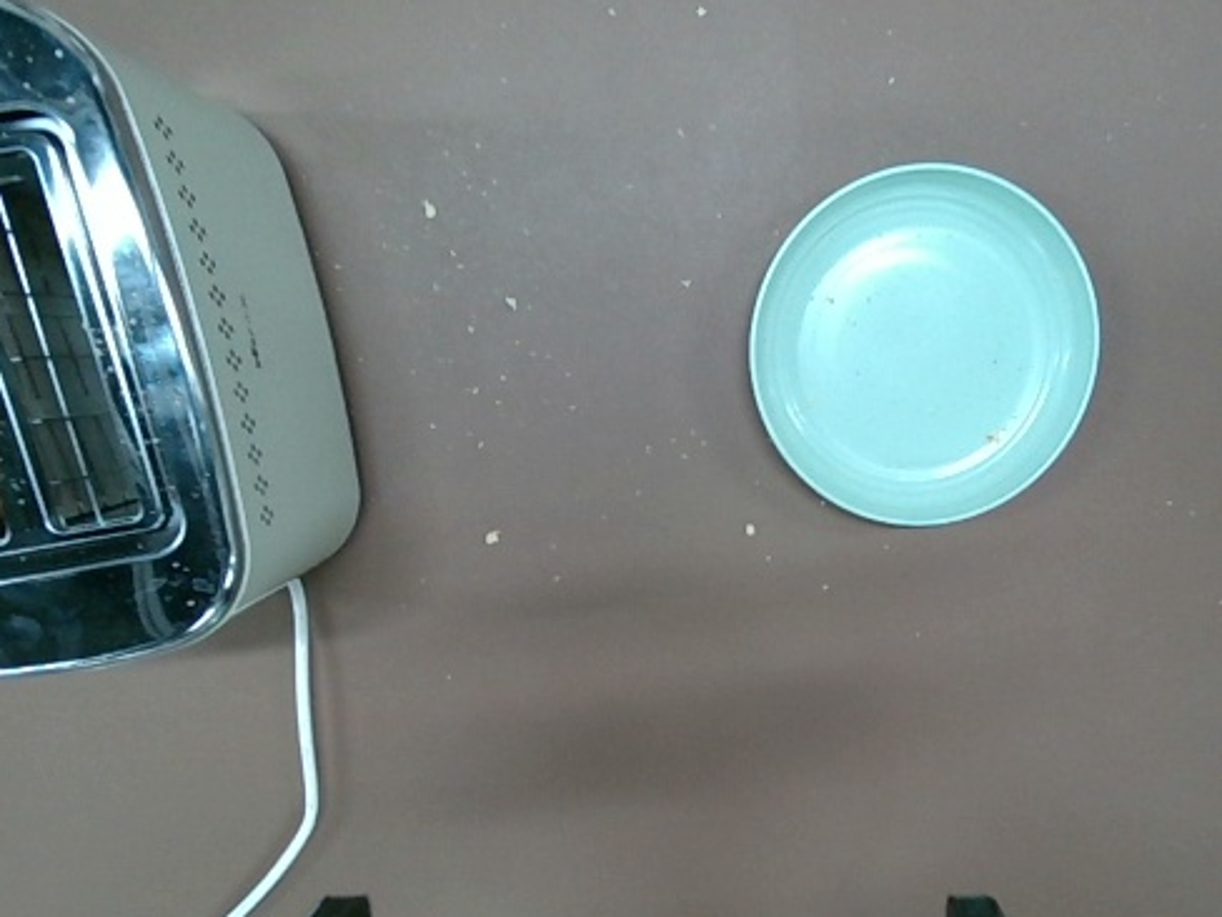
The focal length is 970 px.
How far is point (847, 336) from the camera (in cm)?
55.3
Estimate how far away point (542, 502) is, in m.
0.566
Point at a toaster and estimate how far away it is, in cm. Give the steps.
Position in the image: (133, 424)
Opposite edges: (137, 63), (137, 655)
Apparent span = 655 - 63 = 592 px
Physical span ~ 23.2 cm
Distance from the camera = focal length * physical span / apparent span = 970 * 23.2 / 592 = 38.0 cm
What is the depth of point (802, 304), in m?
0.545
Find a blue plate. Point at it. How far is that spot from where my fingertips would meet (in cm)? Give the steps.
Where the fingertips would meet: at (663, 916), depth ~ 16.4 cm
Blue plate: at (925, 336), depth ~ 55.6 cm
Forward = object depth - fingertip depth = 55.6 - 16.4 = 39.2 cm
Right of the fingertips ~ 12.5 cm
Down from the fingertips ~ -18.4 cm
Distance = sqrt(forward**2 + right**2 + down**2) = sqrt(39.2**2 + 12.5**2 + (-18.4)**2) = 45.1 cm
